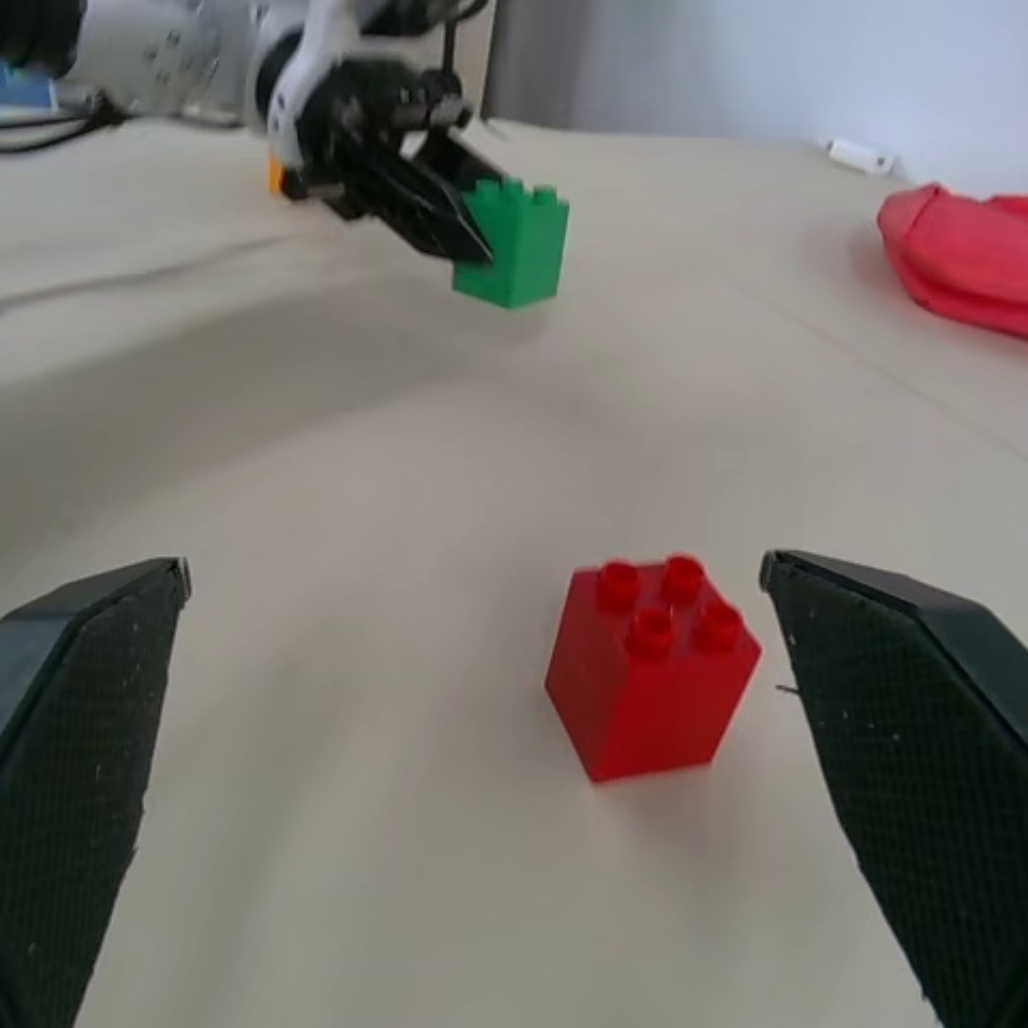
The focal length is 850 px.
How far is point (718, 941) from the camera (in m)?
0.158
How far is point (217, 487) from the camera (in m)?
0.267
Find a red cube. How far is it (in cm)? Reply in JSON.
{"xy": [645, 667], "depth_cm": 17.1}
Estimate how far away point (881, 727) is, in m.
0.078
